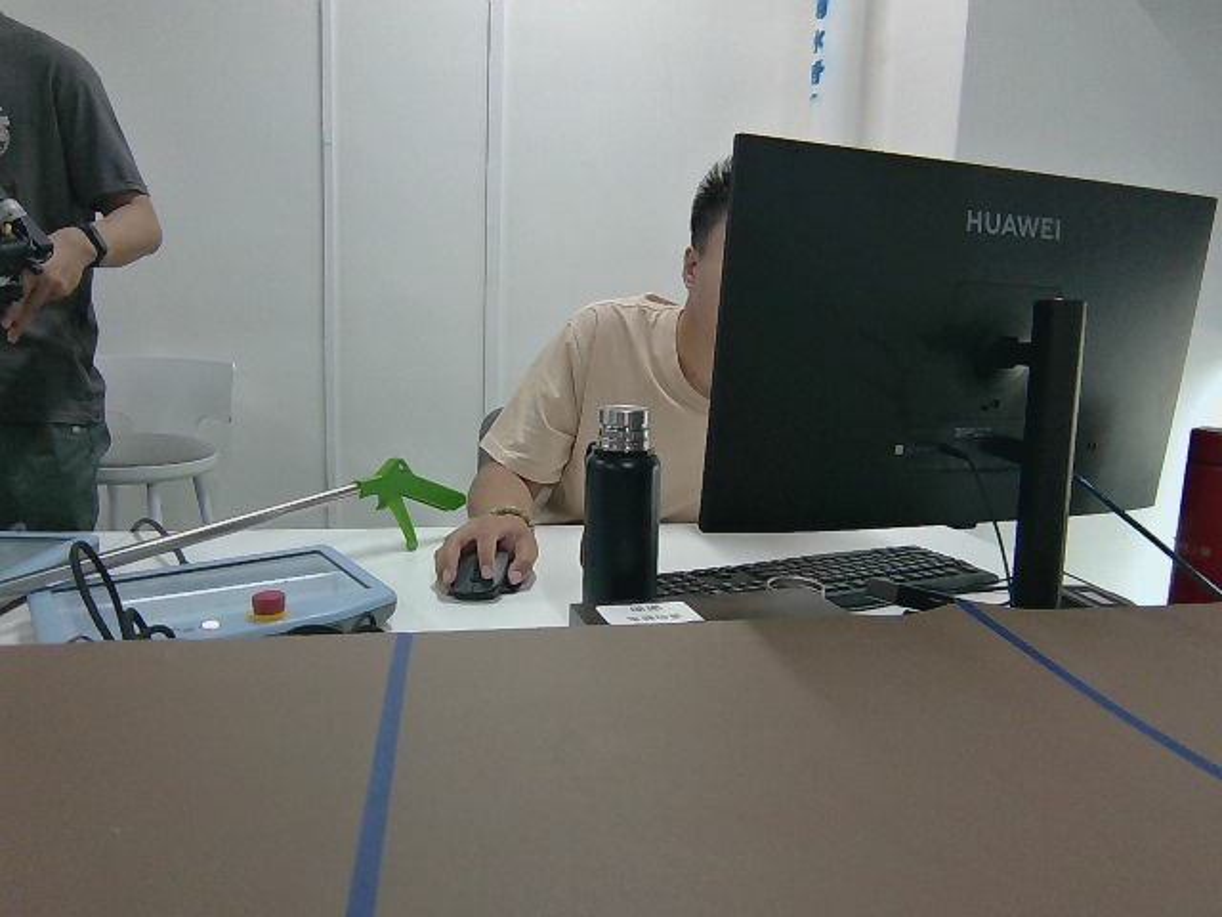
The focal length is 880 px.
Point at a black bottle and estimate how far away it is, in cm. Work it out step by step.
Location: (621, 463)
Opposite edges: (584, 503), (656, 505)
Size in the image = √((656 − 584)² + (505 − 503)²) = 72 px
Actual size ≈ 6.5 cm
Depth = focal length × actual size ÷ size in the image = 880 × 6.5 ÷ 72 = 79.4 cm
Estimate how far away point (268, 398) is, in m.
2.239
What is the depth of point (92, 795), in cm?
37.6
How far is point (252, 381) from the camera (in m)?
2.226
